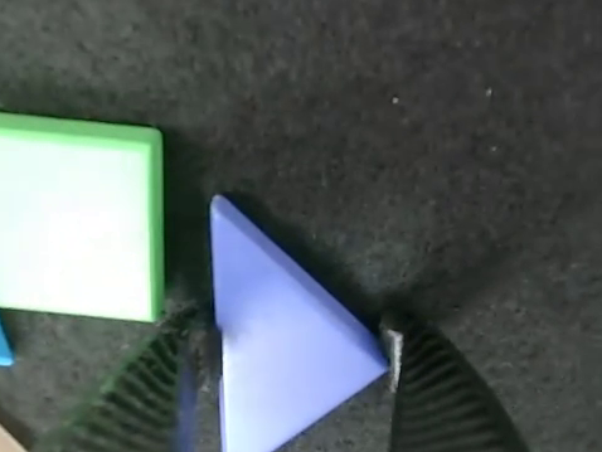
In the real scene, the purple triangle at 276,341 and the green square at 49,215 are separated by 4.7cm, point to point.
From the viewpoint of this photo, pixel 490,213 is 10.2cm away.
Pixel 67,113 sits 9.6cm from the camera.
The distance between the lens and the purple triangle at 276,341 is 11.1cm.
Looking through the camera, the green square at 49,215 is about 9.6cm away.
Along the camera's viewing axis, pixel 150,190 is 9.3cm out.
